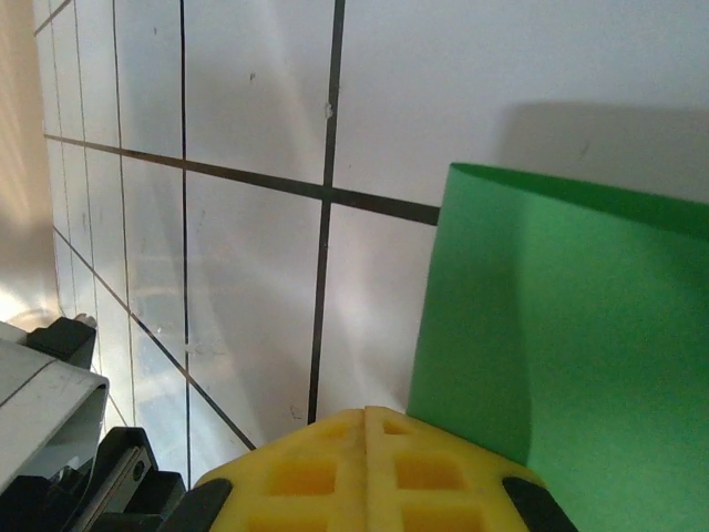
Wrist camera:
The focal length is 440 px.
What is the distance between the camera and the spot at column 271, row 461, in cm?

That's 7.0 centimetres.

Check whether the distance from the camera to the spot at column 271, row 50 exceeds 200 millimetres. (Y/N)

N

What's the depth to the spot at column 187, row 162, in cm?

18.2 centimetres from the camera.

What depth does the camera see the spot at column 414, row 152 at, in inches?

Estimated at 3.6 inches.

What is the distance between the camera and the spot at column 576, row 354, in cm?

6.0 centimetres, roughly.

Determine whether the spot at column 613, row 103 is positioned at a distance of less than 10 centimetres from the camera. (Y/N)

Y

